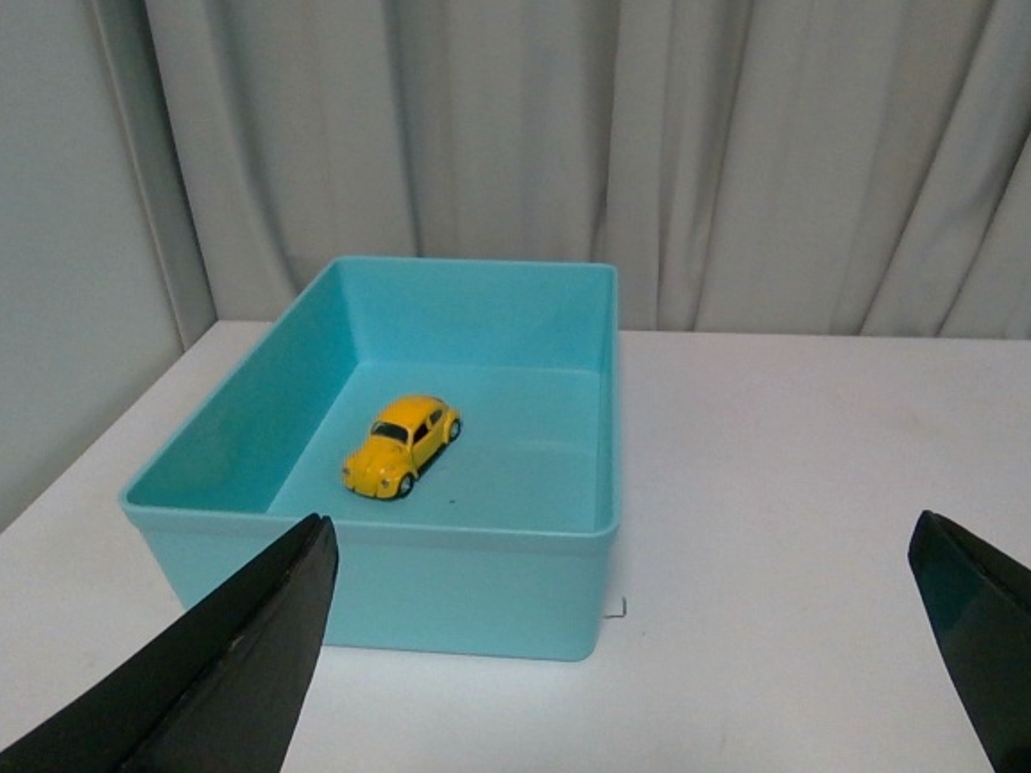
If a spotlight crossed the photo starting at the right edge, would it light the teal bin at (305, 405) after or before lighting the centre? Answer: after
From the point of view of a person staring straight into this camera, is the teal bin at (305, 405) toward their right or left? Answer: right
